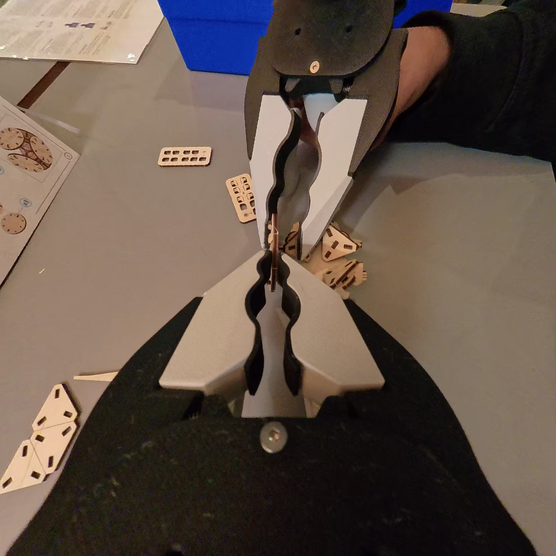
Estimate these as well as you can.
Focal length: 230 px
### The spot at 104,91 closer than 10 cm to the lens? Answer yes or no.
no

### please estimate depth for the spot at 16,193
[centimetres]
I'd estimate 21 cm.

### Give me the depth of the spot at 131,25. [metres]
Approximately 0.34 m.

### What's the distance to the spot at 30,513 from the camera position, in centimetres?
Somewhere near 14 cm.

